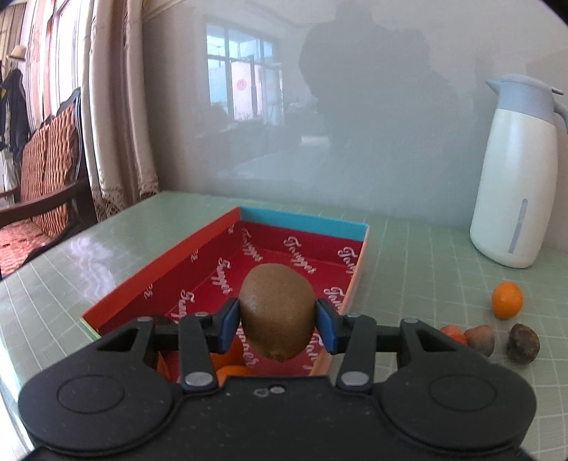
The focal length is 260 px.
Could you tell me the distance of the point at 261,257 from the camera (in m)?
0.316

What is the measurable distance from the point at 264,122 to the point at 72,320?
0.455m

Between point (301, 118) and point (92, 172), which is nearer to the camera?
point (301, 118)

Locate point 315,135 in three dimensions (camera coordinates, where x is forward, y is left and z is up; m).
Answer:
(0.443, -0.067, 0.189)

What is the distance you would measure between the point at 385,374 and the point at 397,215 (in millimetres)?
331

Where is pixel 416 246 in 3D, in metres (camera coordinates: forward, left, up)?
(0.325, -0.189, -0.008)

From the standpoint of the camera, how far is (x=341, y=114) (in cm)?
40.5

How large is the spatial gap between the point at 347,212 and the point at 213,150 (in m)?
0.326

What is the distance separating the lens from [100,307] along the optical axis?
163 mm

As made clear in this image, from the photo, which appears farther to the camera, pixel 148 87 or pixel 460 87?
pixel 148 87

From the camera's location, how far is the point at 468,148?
324mm

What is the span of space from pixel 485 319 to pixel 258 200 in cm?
42.8

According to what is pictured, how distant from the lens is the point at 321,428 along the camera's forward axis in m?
0.041

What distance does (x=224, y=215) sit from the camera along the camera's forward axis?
301 mm

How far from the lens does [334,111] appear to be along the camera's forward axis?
1.337ft

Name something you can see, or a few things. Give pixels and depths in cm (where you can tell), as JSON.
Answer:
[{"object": "green grid tablecloth", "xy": [426, 255], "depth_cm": 30.4}, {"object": "open red box", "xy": [199, 255], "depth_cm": 27.0}, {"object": "brown kiwi", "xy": [278, 310], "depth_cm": 10.9}, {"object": "orange mandarin", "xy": [507, 300]}]

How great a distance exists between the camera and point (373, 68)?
0.343 m

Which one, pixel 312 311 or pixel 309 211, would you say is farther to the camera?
pixel 309 211
